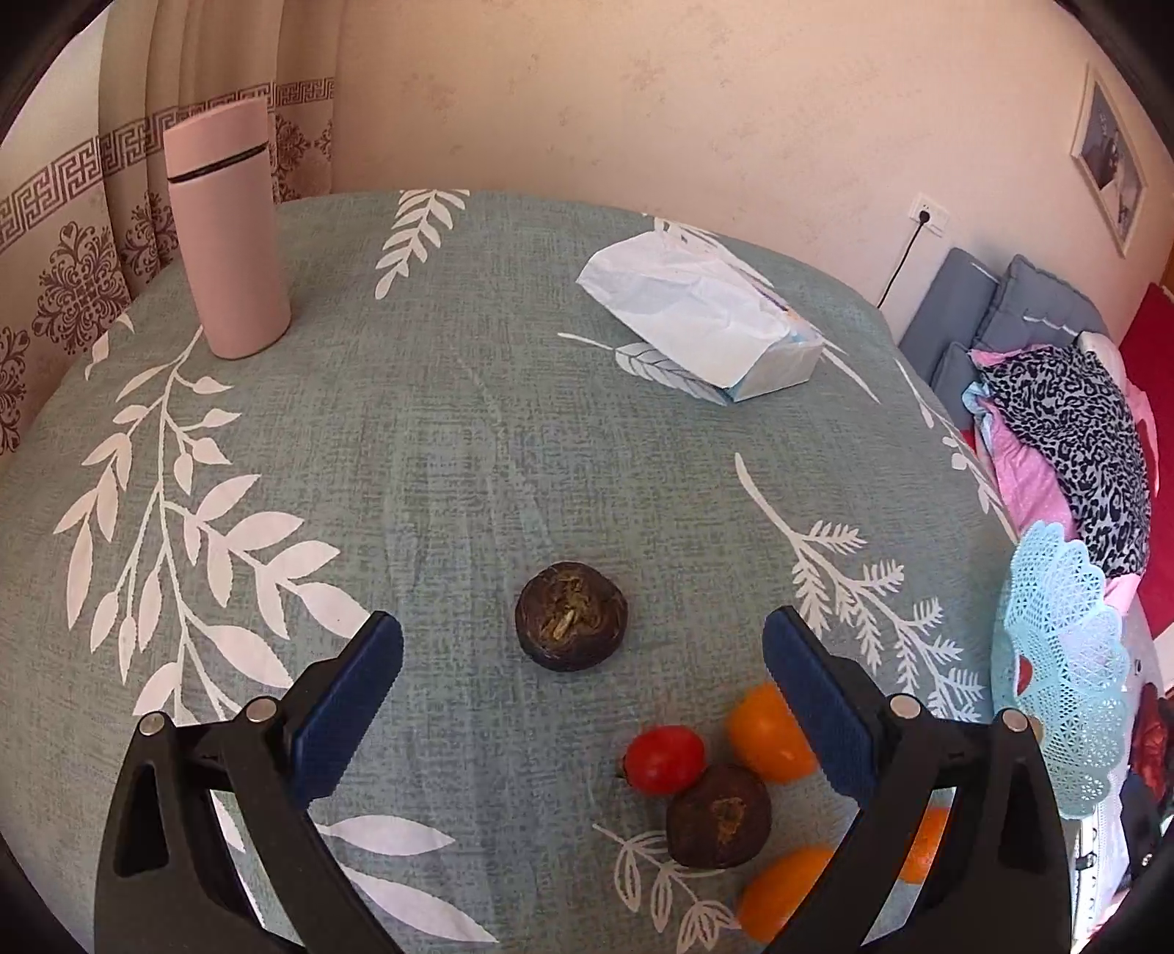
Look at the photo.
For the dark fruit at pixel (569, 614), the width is 3.9 cm.
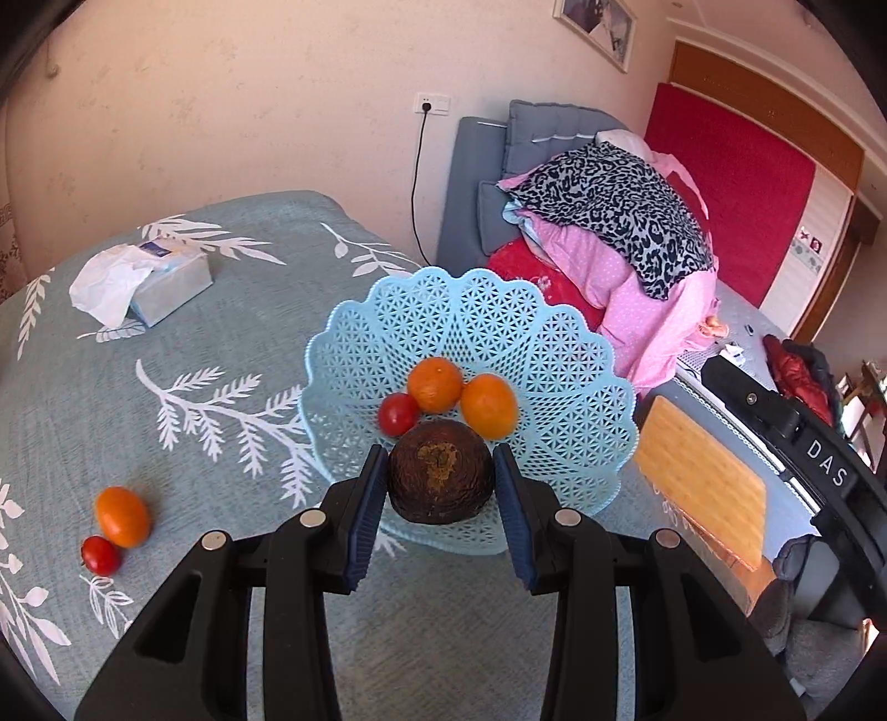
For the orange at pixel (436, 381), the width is 3.6 cm.
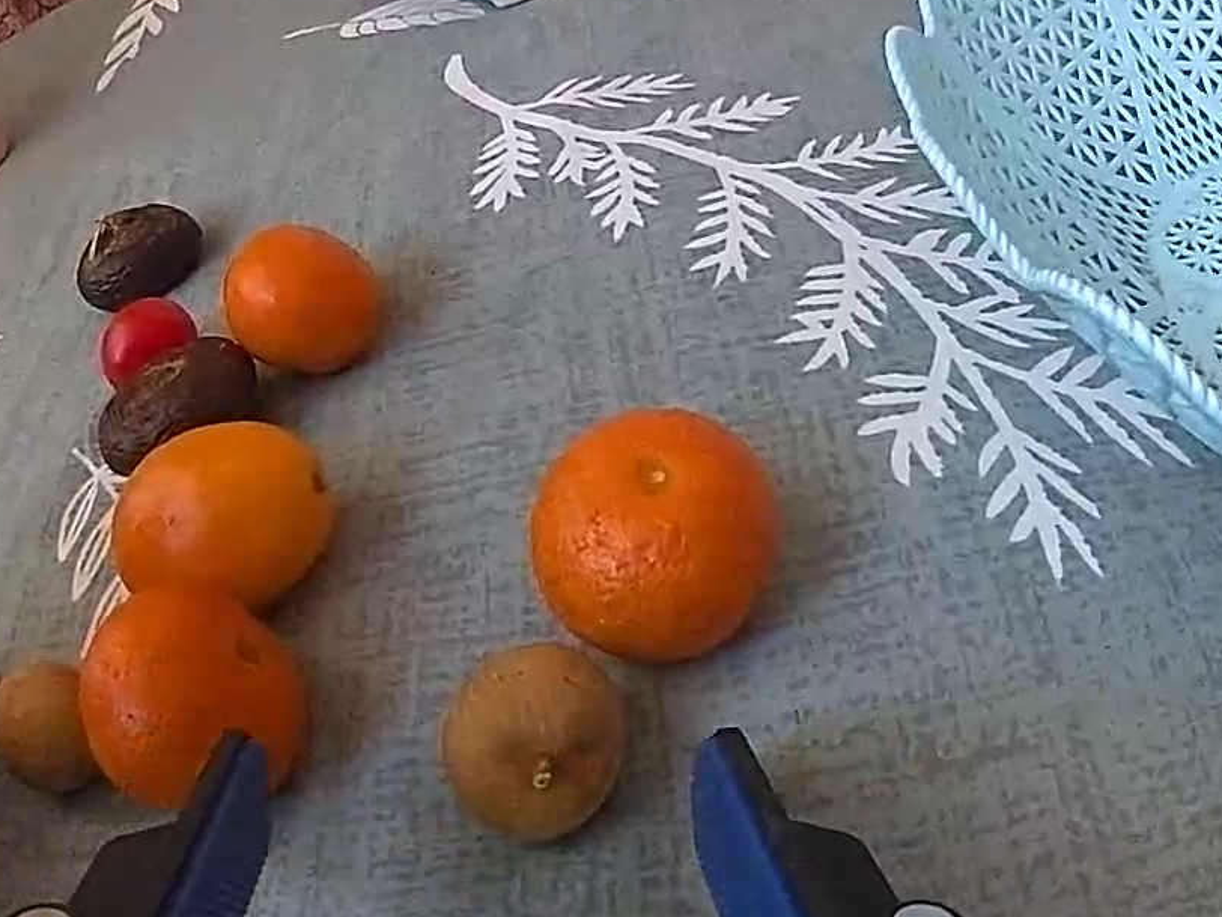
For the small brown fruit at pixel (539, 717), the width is 2.5 cm.
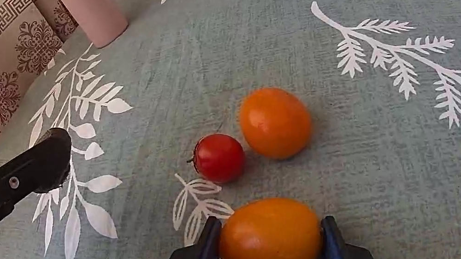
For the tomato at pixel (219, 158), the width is 2.8 cm.
